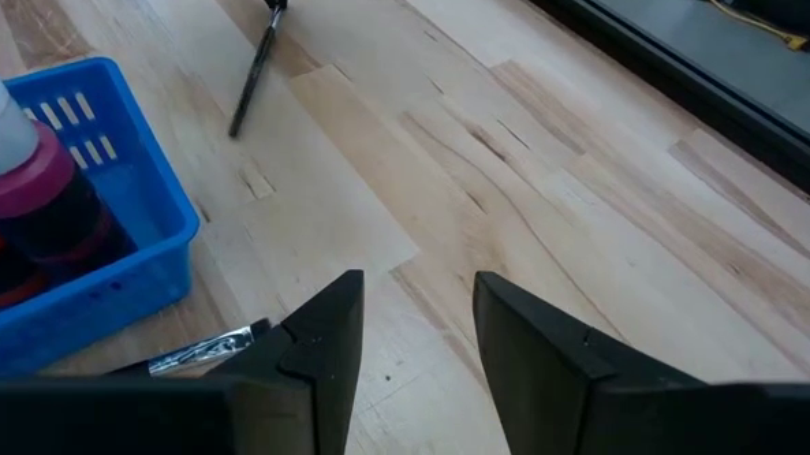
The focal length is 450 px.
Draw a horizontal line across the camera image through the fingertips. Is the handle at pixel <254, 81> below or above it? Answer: above
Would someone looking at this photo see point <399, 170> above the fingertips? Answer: yes
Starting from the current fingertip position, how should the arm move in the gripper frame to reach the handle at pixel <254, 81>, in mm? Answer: left: 90 / up: 35 / forward: 198
